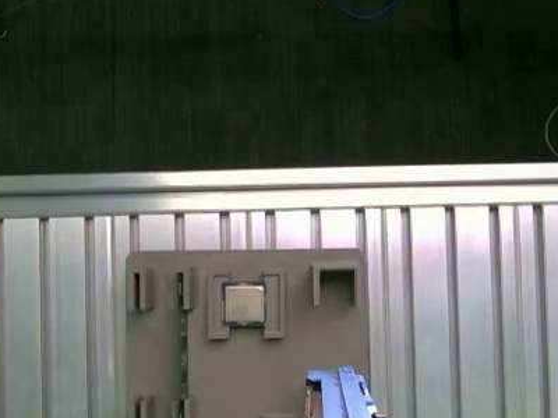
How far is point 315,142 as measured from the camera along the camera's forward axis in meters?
1.33

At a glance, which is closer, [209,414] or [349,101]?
[209,414]

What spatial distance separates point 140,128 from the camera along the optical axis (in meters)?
1.35

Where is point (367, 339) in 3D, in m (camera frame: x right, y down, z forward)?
(0.076, 0.112, 0.464)

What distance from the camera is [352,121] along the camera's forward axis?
1330 millimetres

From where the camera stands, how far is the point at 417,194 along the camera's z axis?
485 millimetres

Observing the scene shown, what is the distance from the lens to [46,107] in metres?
1.37

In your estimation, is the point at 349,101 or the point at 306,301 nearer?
the point at 306,301

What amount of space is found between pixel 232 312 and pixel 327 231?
0.11 m

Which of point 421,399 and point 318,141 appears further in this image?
point 318,141

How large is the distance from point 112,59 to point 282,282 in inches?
42.43

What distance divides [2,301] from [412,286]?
358mm

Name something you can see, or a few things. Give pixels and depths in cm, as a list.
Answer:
- grey fixture [219,395]: 45.9 cm

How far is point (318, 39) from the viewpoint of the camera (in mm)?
1359

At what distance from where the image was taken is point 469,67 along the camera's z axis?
52.65 inches

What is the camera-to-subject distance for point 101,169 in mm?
1343

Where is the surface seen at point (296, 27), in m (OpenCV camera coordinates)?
(0.044, -0.433, 1.365)

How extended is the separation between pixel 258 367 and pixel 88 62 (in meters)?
1.12
